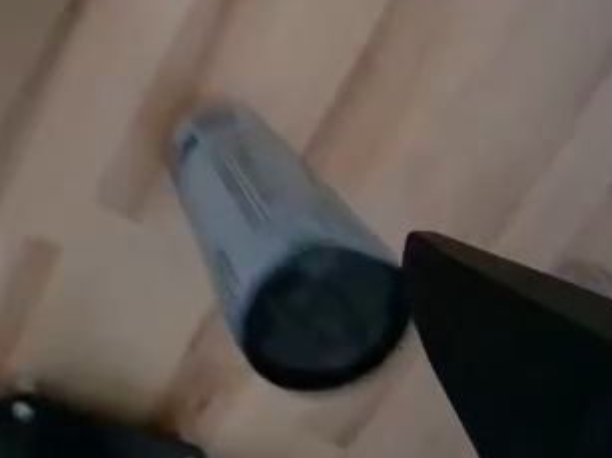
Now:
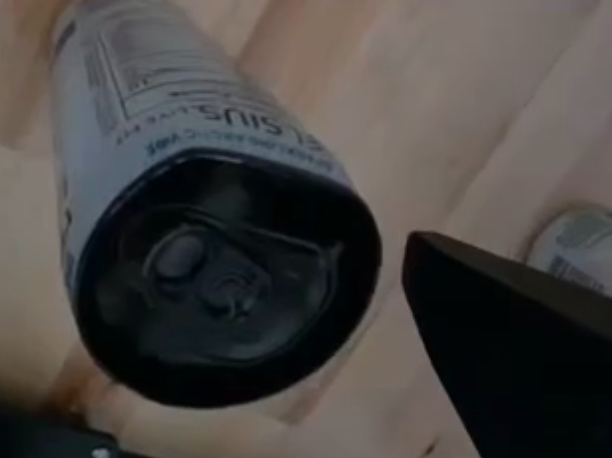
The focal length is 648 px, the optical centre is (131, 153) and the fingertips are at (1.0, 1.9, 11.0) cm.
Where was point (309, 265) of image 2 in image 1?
[373, 310]
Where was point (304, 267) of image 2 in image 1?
[369, 311]
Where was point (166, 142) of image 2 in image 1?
[295, 235]
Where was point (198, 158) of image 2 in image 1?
[316, 247]
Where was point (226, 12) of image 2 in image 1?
[294, 120]
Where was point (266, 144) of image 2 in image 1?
[351, 239]
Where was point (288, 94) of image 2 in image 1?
[340, 182]
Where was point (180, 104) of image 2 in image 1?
[299, 212]
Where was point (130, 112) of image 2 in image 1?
[268, 215]
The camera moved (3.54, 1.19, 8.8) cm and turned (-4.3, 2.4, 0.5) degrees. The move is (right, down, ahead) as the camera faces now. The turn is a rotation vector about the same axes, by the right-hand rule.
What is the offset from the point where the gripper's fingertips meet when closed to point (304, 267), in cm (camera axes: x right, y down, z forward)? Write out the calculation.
Same point in image 1: (369, 311)
Lens distortion: small, but the parallax is too slight for a reliable depth
Estimated depth ~ 11.5 cm
Right of the camera = (x - centre x) * depth / focal length = (304 - 131) * 11.5 / 648 = 3.1 cm
Down from the camera = (y - centre y) * depth / focal length = (267 - 153) * 11.5 / 648 = 2.0 cm
Offset = (right, down, depth) - fingertips = (3.1, 2.0, 11.5) - (1.0, 1.9, 11.0) = (2.1, 0.1, 0.5) cm
Between the fingers? maybe
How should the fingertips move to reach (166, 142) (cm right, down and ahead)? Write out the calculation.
Same point in image 1: (295, 235)
Lens distortion: small
With the camera's turn undone = (295, 235) rotated by (4.3, -2.4, -0.5) degrees = (266, 184)
Shift in x = 266 - 166 = 100 px
Pixels from centre = 266 - 131 = 135 px
Depth = (focal length * move right - pixels from centre * move ahead) / shift = (648 * 3.54 - 135 * 8.8) / 100 = (2293.92 - 1188) / 100 = 1105.92 / 100 = 11.1 cm
Right of the camera = (x - centre x) * depth / focal length = (166 - 131) * 11.1 / 648 = 0.6 cm
Down from the camera = (y - centre y) * depth / focal length = (142 - 153) * 11.1 / 648 = -0.2 cm
Offset = (right, down, depth) - fingertips = (0.6, -0.2, 11.1) - (1.0, 1.9, 11.0) = (-0.4, -2.1, 0.1) cm
Between the fingers? no
